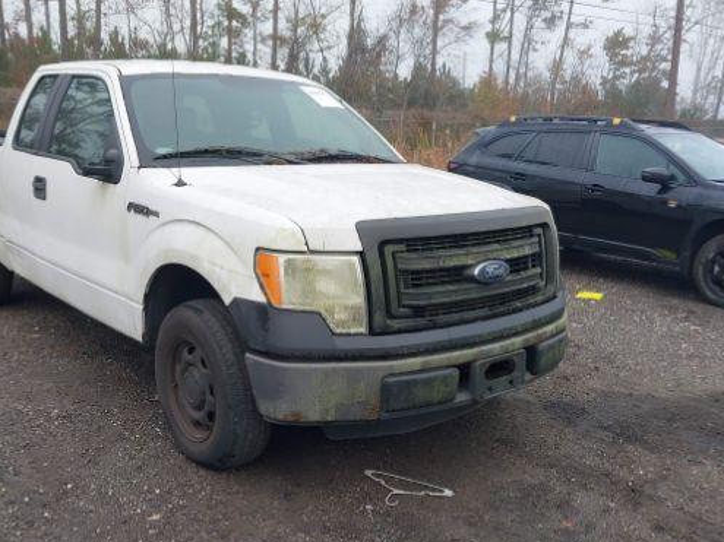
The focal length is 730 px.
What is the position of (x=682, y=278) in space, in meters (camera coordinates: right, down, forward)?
(3.17, 0.07, 7.32)

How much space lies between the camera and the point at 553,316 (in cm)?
360

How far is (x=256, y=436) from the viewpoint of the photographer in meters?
3.22

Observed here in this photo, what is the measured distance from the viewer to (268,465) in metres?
3.54

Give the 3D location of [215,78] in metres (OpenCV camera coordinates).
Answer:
(-0.88, -1.16, 4.44)

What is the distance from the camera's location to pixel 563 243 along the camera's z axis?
8066mm

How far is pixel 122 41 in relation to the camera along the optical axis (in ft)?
73.8

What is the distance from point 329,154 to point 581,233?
14.7ft

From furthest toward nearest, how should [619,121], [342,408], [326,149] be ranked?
[619,121]
[326,149]
[342,408]

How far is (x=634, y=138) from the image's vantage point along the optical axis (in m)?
7.68

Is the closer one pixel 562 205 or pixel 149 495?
pixel 149 495

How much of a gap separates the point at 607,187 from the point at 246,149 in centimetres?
483

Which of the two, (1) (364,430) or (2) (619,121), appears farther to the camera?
(2) (619,121)

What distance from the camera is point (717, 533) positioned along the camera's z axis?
10.3 ft

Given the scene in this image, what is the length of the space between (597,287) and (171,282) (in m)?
5.32

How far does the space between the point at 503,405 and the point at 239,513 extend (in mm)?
1905

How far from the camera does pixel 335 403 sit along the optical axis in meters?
2.93

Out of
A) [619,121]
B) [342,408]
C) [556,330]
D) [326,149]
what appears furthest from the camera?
[619,121]

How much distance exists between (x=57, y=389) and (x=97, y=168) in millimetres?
1460

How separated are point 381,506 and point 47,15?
31636mm

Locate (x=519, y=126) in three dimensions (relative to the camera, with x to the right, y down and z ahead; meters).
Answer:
(1.87, -1.71, 8.79)

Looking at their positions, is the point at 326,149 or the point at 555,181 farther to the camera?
the point at 555,181

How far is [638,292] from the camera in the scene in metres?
7.51
